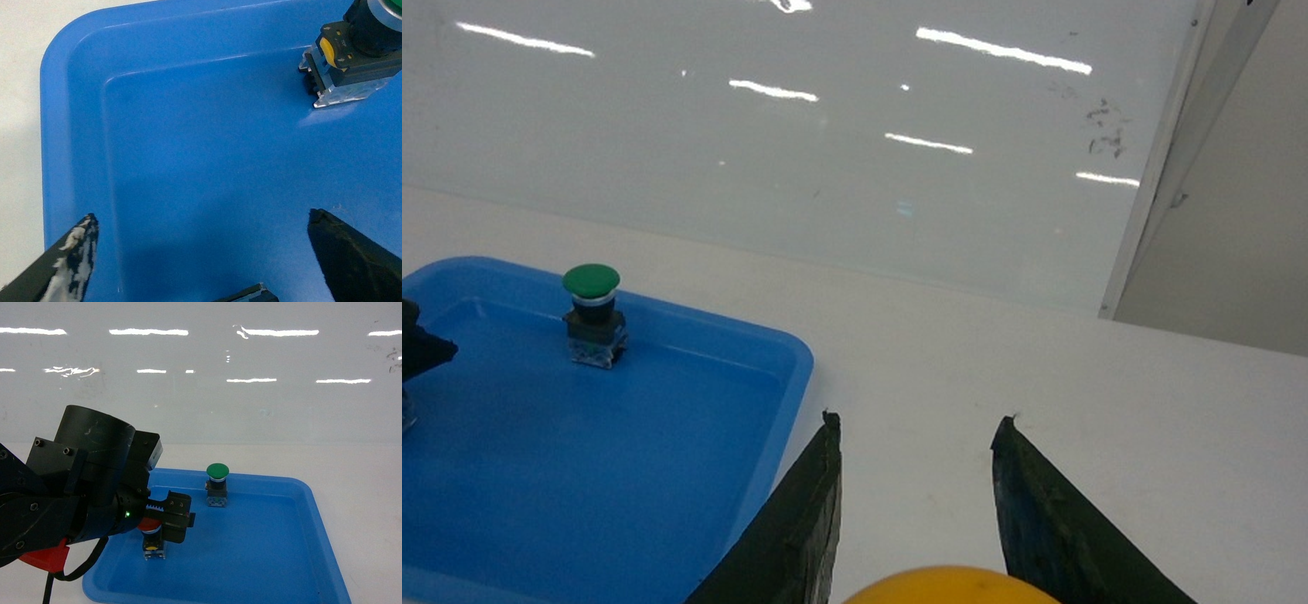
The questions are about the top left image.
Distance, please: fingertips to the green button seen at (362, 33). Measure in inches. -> Estimated at 4.2 inches.
